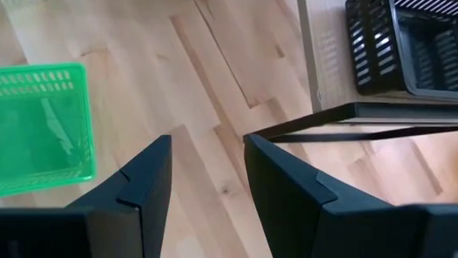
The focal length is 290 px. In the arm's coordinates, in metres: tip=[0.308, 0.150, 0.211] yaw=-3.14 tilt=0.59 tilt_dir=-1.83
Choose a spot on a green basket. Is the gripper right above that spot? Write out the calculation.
Green basket: pixel (3, 138)
Spot straight below the gripper: (163, 161)
Error right in the picture ≈ -0.170 m
Error up in the picture ≈ 0.021 m
Picture right, in the arm's axes = (cos(yaw), sin(yaw)) = (cos(-3.14), sin(-3.14)) = (-1.000, -0.002)
Picture up, in the arm's axes = (-sin(yaw), cos(yaw)) = (0.002, -1.000)
Move = error right * picture right + error up * picture up = -0.170 * (-1.000, -0.002) + 0.021 * (0.002, -1.000) = (0.170, -0.021) m
New position = tip + move = (0.308, 0.150) + (0.170, -0.021) = (0.478, 0.129) m
Length of the move = sqrt(0.170^2 + (-0.021)^2) = 0.171 m
Lined up (within 0.02 m)? 0.171 >= 0.02, so no
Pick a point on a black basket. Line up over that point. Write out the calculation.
Black basket: pixel (408, 2)
Spot straight below the gripper: (163, 161)
Error right in the picture ≈ 0.200 m
Error up in the picture ≈ 0.137 m
Picture right, in the arm's axes = (cos(yaw), sin(yaw)) = (cos(-3.14), sin(-3.14)) = (-1.000, -0.002)
Picture up, in the arm's axes = (-sin(yaw), cos(yaw)) = (0.002, -1.000)
Move = error right * picture right + error up * picture up = 0.200 * (-1.000, -0.002) + 0.137 * (0.002, -1.000) = (-0.200, -0.137) m
New position = tip + move = (0.308, 0.150) + (-0.200, -0.137) = (0.108, 0.013) m
Length of the move = sqrt((-0.200)^2 + (-0.137)^2) = 0.242 m
Lined up already (within 0.02 m)? 0.242 >= 0.02, so no
